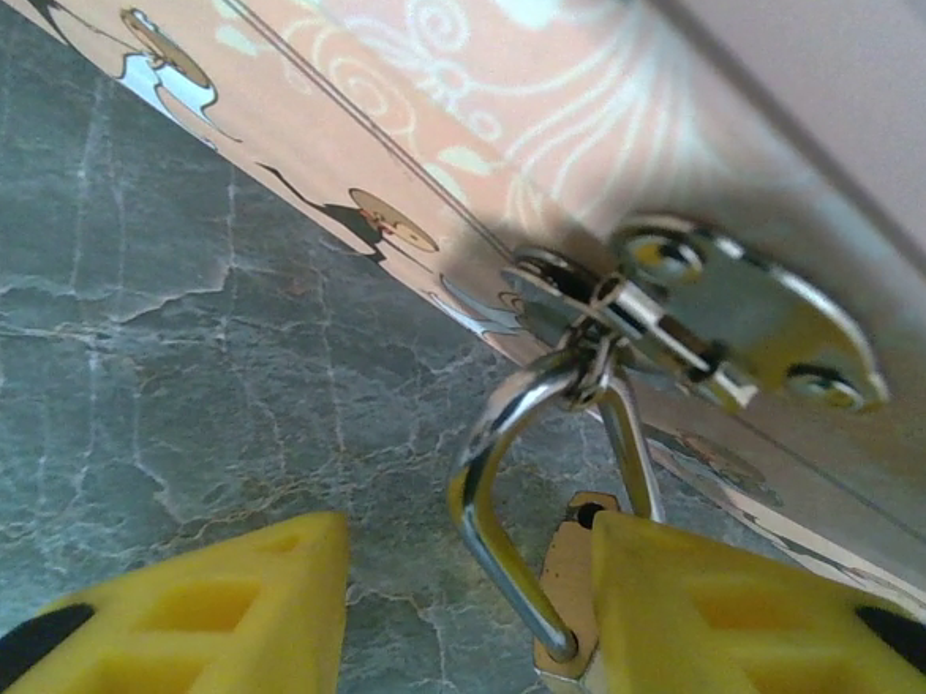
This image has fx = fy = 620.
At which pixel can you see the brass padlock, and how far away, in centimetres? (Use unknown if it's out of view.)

x=564, y=592, 10.0 cm

